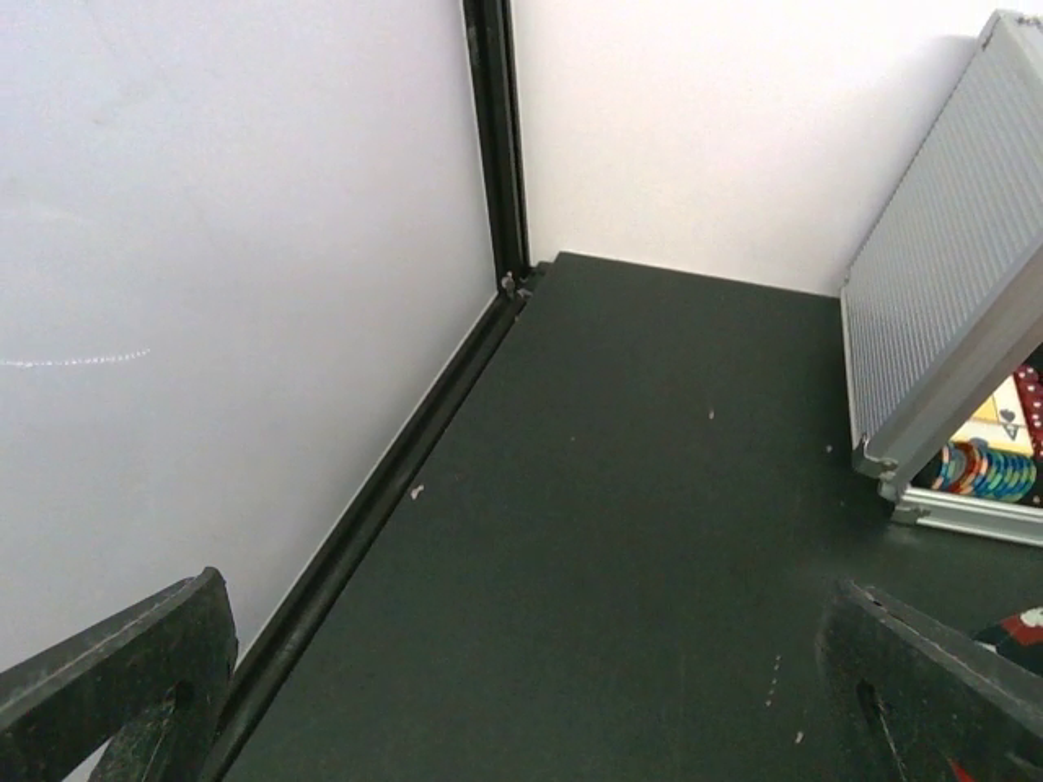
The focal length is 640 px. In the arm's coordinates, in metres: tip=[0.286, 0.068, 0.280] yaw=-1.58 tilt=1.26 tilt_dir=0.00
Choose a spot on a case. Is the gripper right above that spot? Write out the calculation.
Case: pixel (942, 285)
Going straight down, the gripper lands: below the picture
Offset right in the picture ≈ 0.220 m
Offset up in the picture ≈ 0.250 m
Picture right, in the arm's axes = (cos(yaw), sin(yaw)) = (cos(-1.58), sin(-1.58)) = (-0.009, -1.000)
Picture up, in the arm's axes = (-sin(yaw), cos(yaw)) = (1.000, -0.009)
Move = offset right * picture right + offset up * picture up = 0.220 * (-0.009, -1.000) + 0.250 * (1.000, -0.009) = (0.248, -0.222) m
Target = tip + move = (0.286, 0.068) + (0.248, -0.222) = (0.534, -0.154) m
Distance to move = sqrt(0.248^2 + (-0.222)^2) = 0.333 m
Lined up (within 0.02 m)? 0.333 >= 0.02, so no
